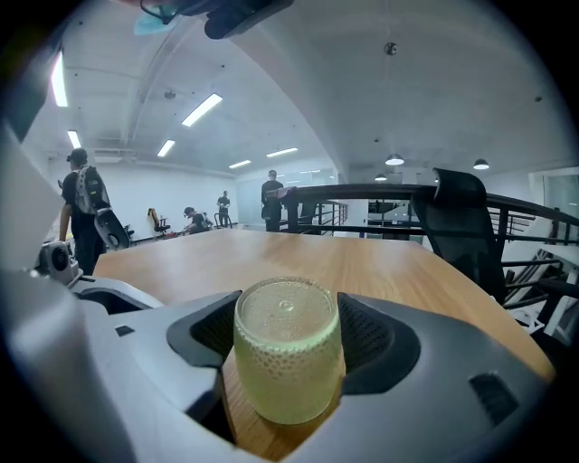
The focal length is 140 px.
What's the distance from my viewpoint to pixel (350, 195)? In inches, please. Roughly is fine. 28
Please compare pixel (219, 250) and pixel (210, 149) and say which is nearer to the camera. pixel (219, 250)
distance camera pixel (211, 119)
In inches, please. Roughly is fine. 111
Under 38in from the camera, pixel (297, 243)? yes
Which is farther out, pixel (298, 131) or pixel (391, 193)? pixel (298, 131)
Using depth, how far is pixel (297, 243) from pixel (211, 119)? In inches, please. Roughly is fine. 172
